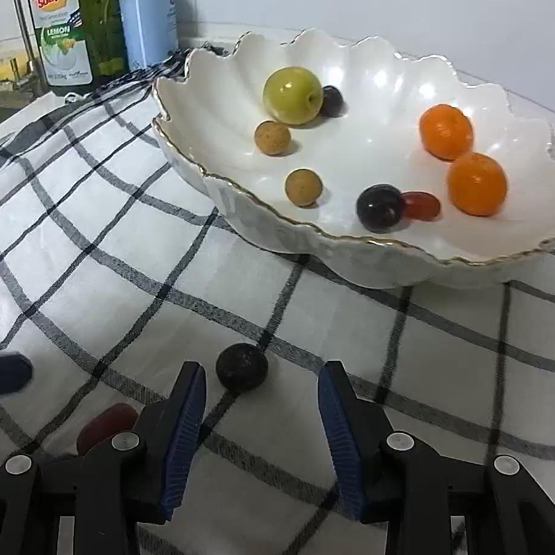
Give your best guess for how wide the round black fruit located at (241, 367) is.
about 2.3 centimeters
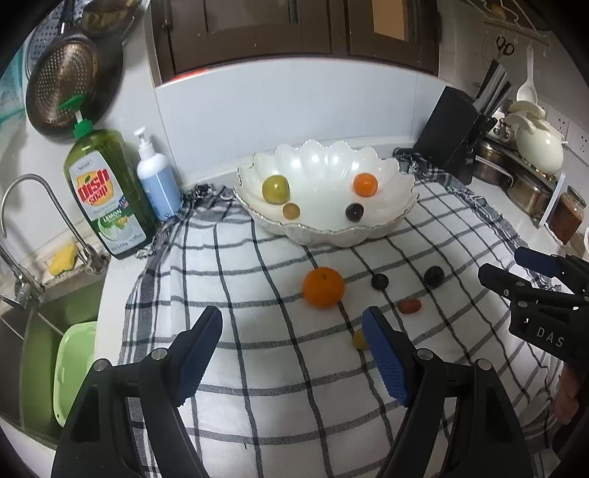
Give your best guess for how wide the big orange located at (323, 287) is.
about 4.7 centimeters
